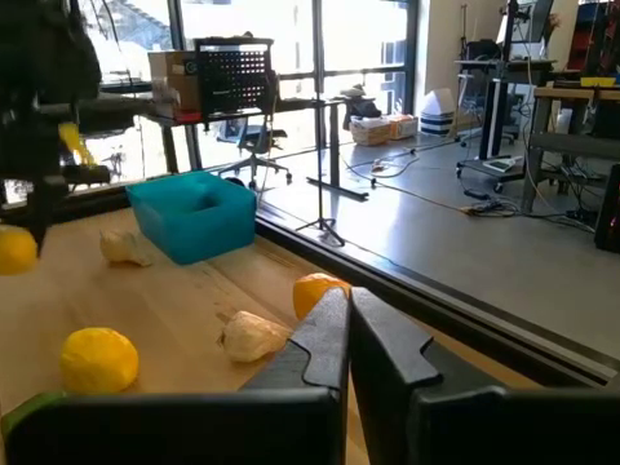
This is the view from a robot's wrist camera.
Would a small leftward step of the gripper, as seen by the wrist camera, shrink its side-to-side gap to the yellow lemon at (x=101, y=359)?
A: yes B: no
A

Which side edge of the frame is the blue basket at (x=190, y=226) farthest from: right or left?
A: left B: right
B

